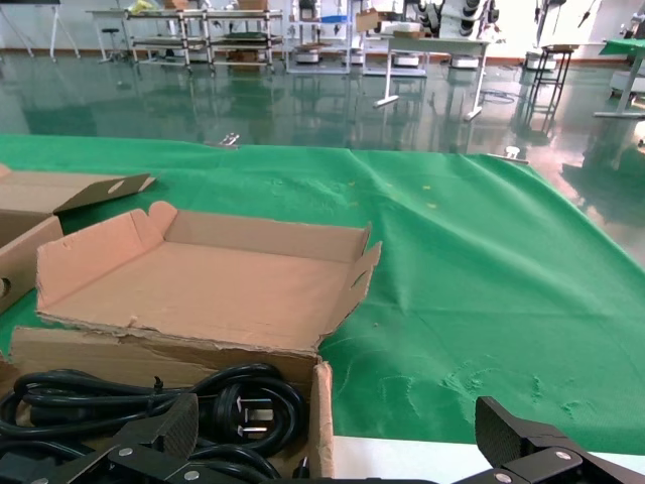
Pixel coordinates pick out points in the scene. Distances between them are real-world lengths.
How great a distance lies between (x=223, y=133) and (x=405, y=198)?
2.660 meters

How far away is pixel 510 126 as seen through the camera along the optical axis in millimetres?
2946

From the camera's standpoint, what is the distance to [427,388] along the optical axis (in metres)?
0.285

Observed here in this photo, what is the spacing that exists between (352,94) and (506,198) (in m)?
3.358

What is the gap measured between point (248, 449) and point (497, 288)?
27.3cm

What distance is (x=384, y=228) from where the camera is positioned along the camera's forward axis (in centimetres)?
47.8

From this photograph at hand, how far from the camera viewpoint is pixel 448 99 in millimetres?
3519

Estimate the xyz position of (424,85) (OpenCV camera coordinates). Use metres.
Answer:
(0.984, -1.559, 3.860)

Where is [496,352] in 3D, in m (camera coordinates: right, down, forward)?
(0.137, 0.086, 0.312)

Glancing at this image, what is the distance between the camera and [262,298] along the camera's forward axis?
0.340 metres

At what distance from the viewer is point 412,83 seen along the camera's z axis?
3892 millimetres

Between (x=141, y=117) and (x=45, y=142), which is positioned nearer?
(x=45, y=142)

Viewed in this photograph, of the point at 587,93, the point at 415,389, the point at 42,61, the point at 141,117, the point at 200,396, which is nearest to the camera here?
the point at 200,396

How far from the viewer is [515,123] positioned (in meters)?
3.004

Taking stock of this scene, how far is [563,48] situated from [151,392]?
391.8 centimetres

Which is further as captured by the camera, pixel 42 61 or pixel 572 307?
pixel 42 61

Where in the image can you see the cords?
[242,398]

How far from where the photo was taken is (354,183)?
0.584m
